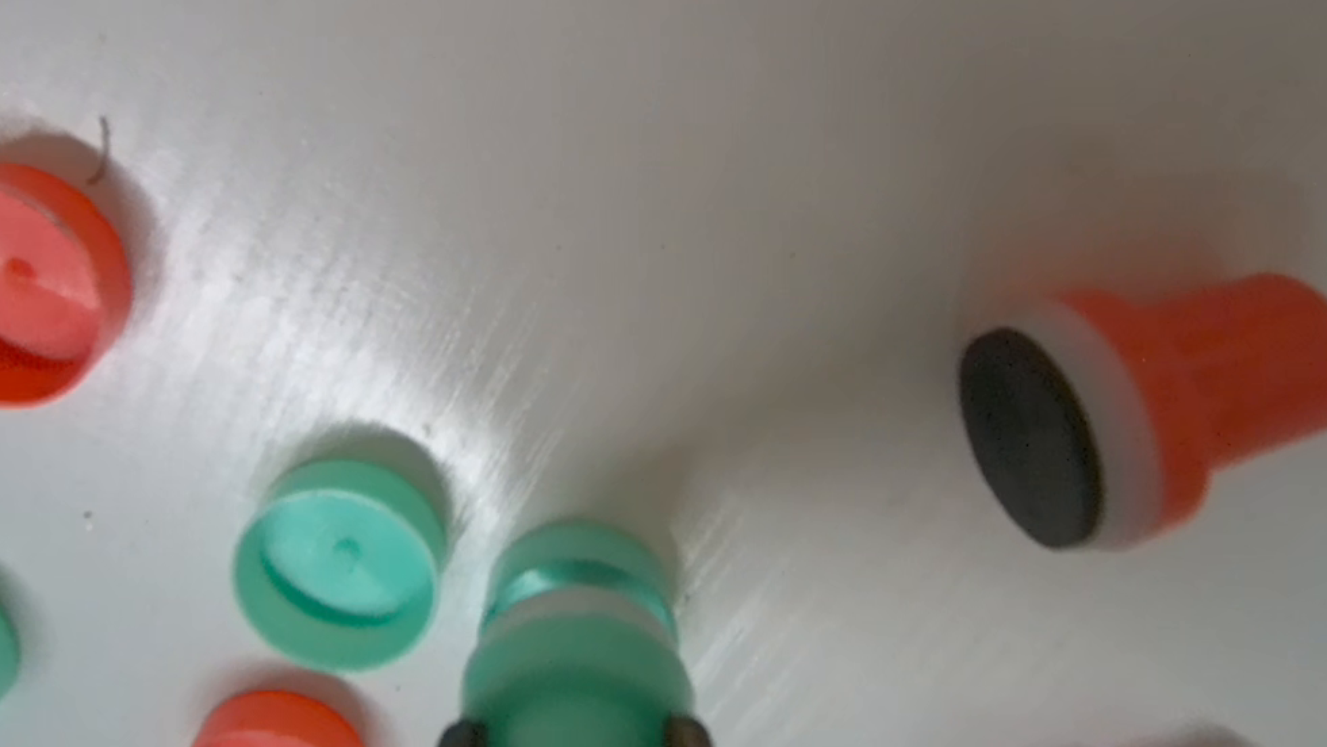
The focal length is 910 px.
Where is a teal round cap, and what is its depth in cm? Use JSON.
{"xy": [340, 552], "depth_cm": 12.0}
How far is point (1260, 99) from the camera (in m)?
0.10
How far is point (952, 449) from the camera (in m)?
0.12
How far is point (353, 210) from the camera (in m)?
0.11
